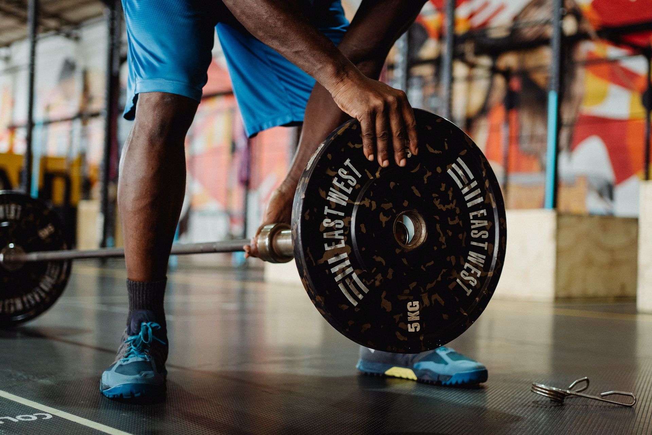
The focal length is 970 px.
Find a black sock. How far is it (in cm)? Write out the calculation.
Pixel: (146, 303)
Edge pixels: (136, 332), (146, 282)
Apparent size = sqrt((146 - 136)^2 + (332 - 282)^2) = 51 px
Actual size ≈ 10.2 cm
Depth = focal length * actual size / apparent size = 970 * 10.2 / 51 = 194.0 cm
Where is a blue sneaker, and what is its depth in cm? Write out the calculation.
Pixel: (424, 366)
Edge pixels: (358, 361), (487, 373)
Apparent size = sqrt((487 - 358)^2 + (373 - 361)^2) = 130 px
Actual size ≈ 27.1 cm
Depth = focal length * actual size / apparent size = 970 * 27.1 / 130 = 202.2 cm
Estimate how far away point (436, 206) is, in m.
1.626
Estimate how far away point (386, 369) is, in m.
2.079
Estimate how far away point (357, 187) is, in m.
1.578
